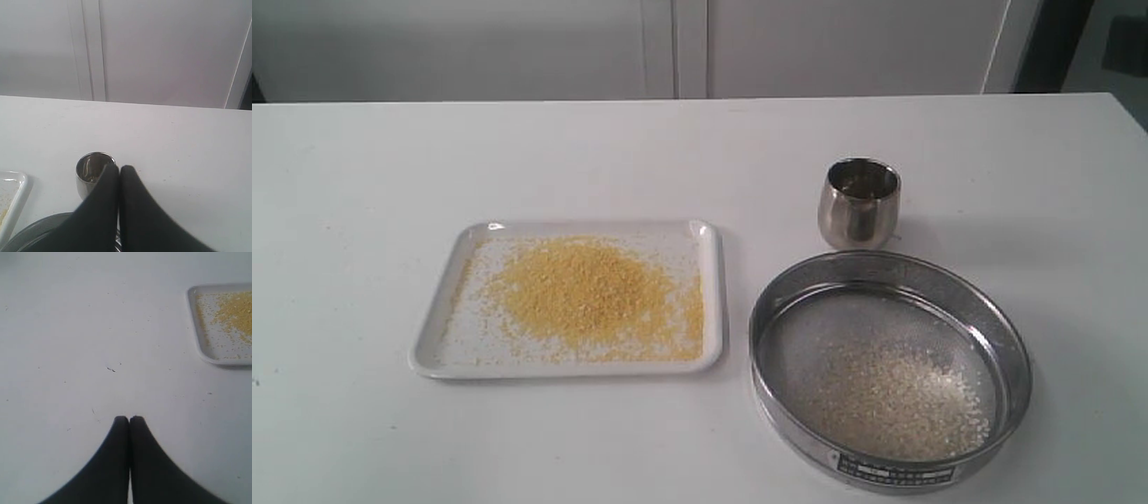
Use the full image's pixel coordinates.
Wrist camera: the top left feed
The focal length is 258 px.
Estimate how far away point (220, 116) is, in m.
0.66
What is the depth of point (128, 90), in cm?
120.7
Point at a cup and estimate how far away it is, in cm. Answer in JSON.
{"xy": [88, 169], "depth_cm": 47.9}
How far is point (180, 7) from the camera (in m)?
0.94
